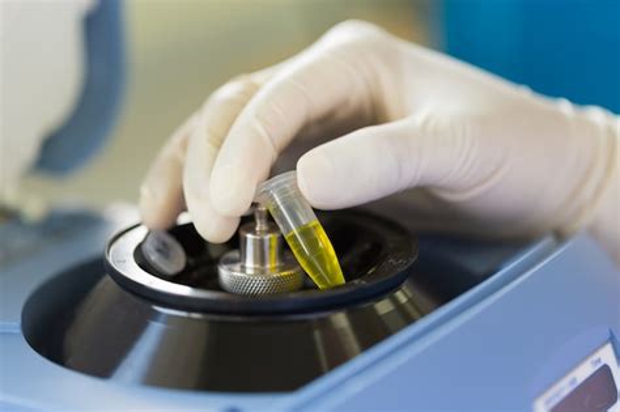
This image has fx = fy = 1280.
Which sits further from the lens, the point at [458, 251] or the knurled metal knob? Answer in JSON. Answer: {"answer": "point at [458, 251]"}
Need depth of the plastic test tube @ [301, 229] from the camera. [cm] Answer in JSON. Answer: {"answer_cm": 39.5}
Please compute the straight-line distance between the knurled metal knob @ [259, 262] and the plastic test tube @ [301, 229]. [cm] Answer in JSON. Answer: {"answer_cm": 1.8}
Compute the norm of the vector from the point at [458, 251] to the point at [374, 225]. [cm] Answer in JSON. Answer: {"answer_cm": 5.1}
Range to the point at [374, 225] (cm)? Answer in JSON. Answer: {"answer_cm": 42.8}
